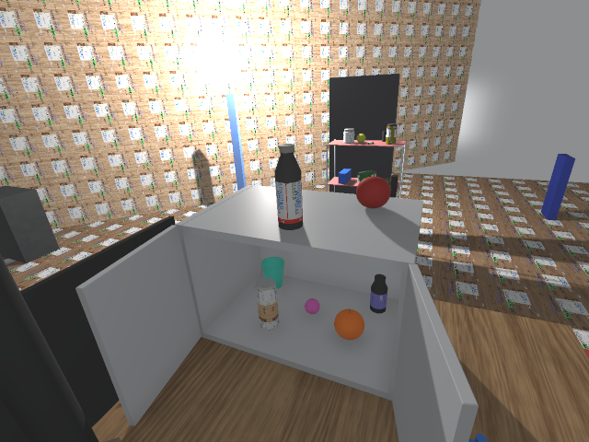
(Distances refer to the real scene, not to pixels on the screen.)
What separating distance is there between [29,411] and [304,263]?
0.741 meters

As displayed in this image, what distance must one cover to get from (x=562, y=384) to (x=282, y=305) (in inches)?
26.17

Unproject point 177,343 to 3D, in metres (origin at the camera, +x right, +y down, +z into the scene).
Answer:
(-0.277, 0.290, 0.723)

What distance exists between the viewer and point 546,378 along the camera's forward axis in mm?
666

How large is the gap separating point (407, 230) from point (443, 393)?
336 millimetres

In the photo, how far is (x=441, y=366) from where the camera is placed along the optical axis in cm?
33.9

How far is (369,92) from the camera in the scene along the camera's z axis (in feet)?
7.731

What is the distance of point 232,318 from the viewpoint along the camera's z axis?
86.4 cm

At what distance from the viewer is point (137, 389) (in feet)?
1.994

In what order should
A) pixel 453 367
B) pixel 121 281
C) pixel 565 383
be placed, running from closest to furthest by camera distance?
pixel 453 367
pixel 121 281
pixel 565 383

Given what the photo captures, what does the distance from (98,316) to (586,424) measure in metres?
0.906

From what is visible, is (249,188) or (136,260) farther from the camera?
(249,188)

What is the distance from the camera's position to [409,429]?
47.8 centimetres

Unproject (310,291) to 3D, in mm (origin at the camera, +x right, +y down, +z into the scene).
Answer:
(51, 221, 961)

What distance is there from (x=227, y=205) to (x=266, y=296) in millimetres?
254

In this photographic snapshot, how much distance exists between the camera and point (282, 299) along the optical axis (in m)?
0.930

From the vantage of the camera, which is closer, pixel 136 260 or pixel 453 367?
pixel 453 367

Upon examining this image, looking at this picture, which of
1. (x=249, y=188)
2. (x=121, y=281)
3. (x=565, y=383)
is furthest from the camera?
(x=249, y=188)

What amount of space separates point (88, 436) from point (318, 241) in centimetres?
43.9

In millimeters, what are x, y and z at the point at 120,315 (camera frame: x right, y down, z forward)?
(-315, 171, 553)

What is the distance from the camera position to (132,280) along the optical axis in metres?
0.575

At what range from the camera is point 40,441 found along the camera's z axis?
1.140 ft

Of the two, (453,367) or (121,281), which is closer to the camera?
(453,367)
